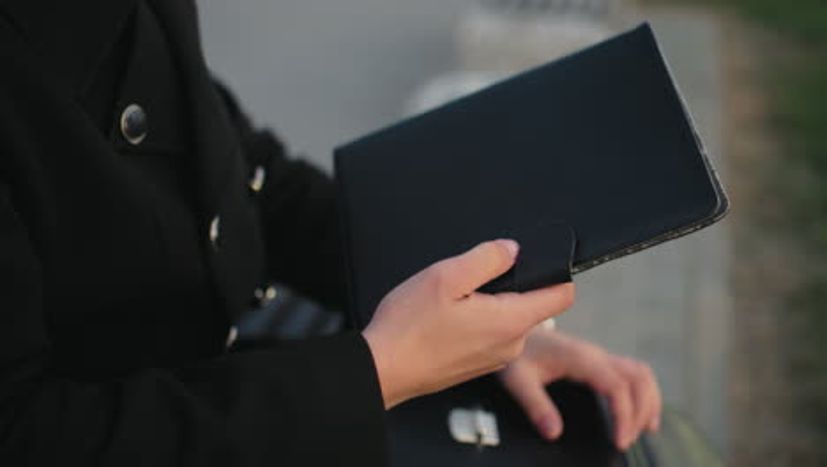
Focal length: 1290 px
### What distance is the leather portfolio cover at x=529, y=174 from the camera at?
A) 0.815 m B) 0.541 m
A

### distance camera the surface at x=113, y=402
A) 2.448 m B) 1.101 m C) 0.739 m D) 1.642 m
C

### depth from camera for the surface at x=55, y=167
A) 0.403 m B) 0.744 m
B

### How far would I have to move to get from the surface at x=647, y=206 to the leather portfolio cover at x=529, y=174 in a straight line?
A) 0.087 m B) 0.054 m
A

### Please report the distance between the lens and the surface at x=541, y=110.
A) 0.838 m B) 0.392 m C) 0.184 m D) 1.790 m
A

